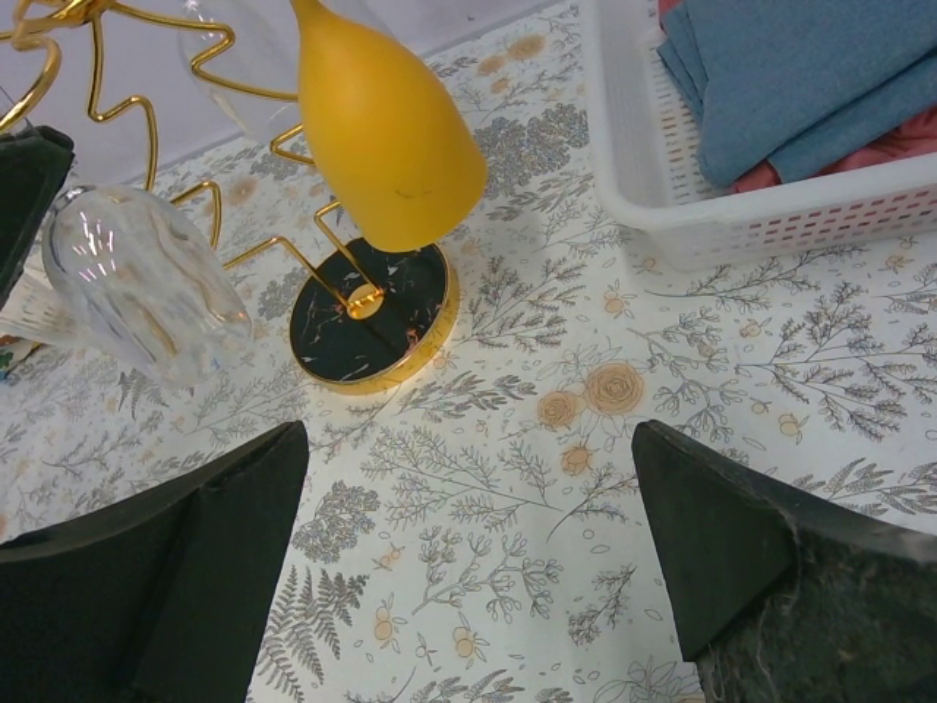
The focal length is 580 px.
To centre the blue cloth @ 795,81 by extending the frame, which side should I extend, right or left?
Right
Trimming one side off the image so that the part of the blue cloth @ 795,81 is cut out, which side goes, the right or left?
Right
